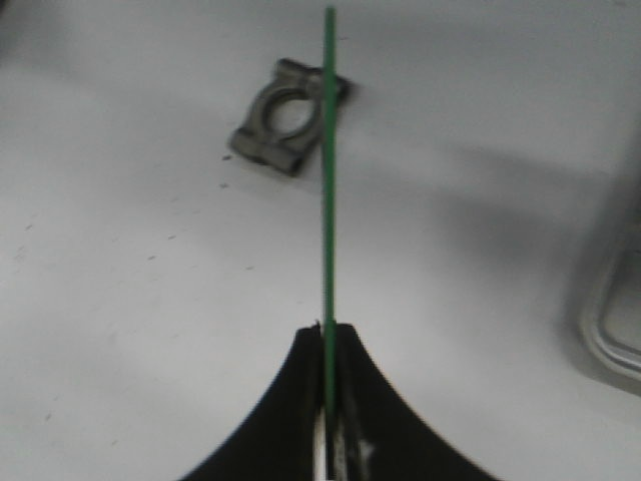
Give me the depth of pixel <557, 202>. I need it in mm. 209 mm.
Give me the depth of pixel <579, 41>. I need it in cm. 22.4 cm.
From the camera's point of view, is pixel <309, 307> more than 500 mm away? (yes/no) No.
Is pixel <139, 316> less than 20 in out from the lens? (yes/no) Yes.
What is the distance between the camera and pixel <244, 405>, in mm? 223 mm.
